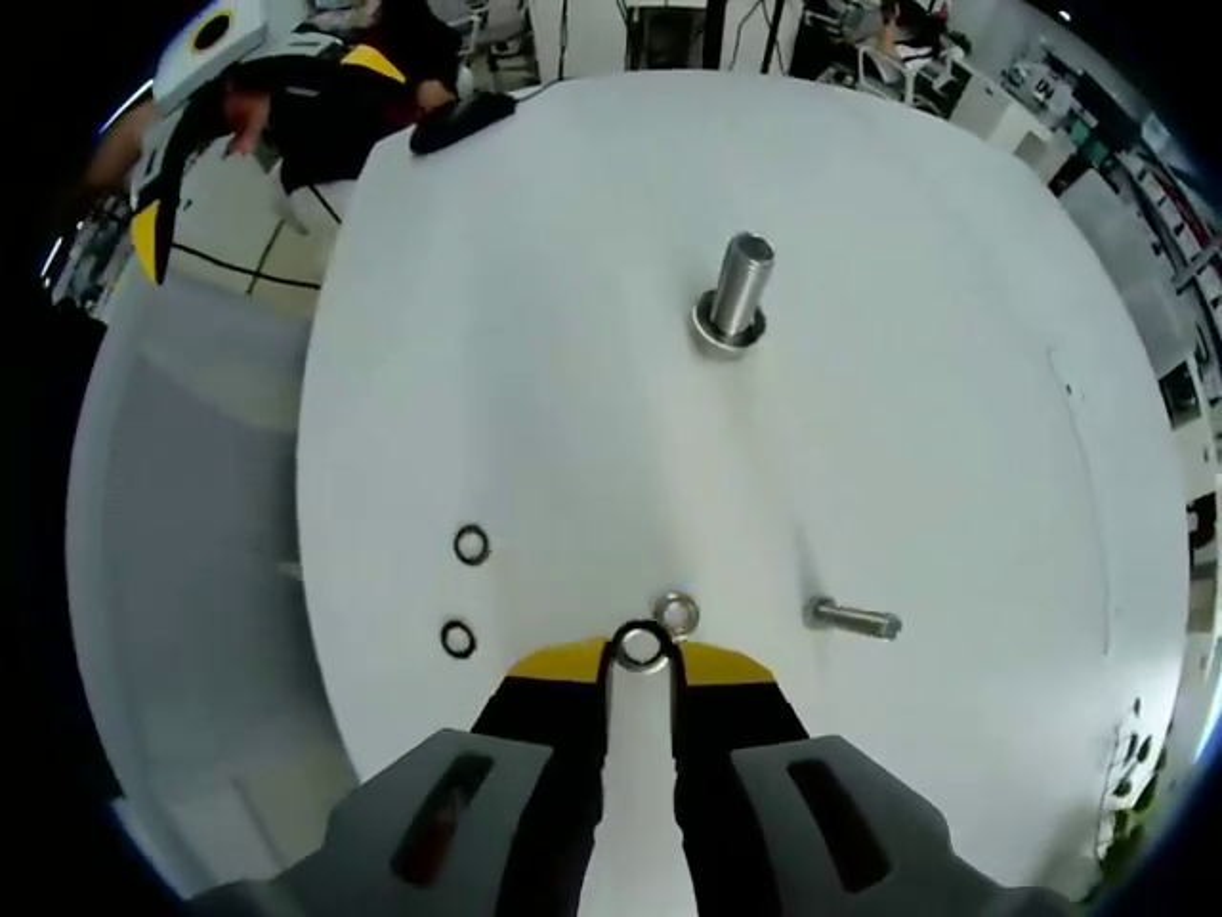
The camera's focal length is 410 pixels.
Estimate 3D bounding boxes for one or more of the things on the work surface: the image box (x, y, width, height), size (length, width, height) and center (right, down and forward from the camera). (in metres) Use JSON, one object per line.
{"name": "silver metal bolt", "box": [691, 233, 84, 124], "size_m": [0.032, 0.028, 0.065], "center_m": [0.052, -0.067, 0.161]}

